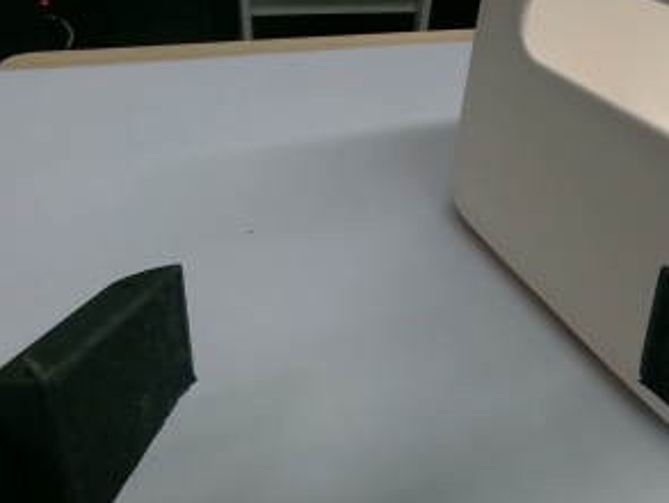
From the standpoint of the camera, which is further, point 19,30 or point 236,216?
point 19,30

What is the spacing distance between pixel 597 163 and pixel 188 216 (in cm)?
16.8

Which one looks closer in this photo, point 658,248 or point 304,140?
point 658,248

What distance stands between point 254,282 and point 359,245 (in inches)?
1.91

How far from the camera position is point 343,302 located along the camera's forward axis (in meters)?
0.19

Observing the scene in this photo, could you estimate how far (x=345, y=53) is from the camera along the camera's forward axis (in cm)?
38.8

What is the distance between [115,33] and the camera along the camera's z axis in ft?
4.22

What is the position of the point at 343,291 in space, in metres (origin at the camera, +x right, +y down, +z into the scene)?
(0.004, 0.016, 0.197)

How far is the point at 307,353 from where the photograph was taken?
175mm

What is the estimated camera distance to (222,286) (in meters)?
0.20

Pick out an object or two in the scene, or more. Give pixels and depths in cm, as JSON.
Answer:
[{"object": "white bin", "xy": [574, 206], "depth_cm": 15.8}]

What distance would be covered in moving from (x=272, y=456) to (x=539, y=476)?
8.0 centimetres

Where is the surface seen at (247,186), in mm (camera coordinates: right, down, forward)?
(-42, -32, 248)

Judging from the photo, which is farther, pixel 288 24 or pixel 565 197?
pixel 288 24

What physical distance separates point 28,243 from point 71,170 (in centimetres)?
5.5

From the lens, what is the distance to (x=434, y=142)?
0.29m

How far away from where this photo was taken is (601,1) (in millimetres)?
172

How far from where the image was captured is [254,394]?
162mm
